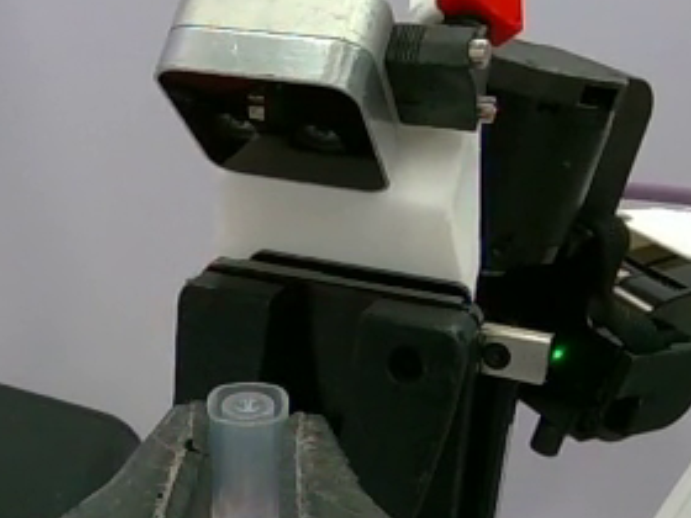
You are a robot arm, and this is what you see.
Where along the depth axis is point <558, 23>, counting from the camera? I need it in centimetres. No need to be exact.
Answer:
72 centimetres
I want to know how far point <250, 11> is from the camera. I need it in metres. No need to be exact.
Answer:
0.18 metres
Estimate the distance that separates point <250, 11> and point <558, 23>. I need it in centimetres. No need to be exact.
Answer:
58 centimetres
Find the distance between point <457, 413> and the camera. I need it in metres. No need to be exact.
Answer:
0.19 metres
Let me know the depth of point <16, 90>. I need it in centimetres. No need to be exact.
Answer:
74 centimetres
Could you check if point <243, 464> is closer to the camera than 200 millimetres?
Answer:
Yep
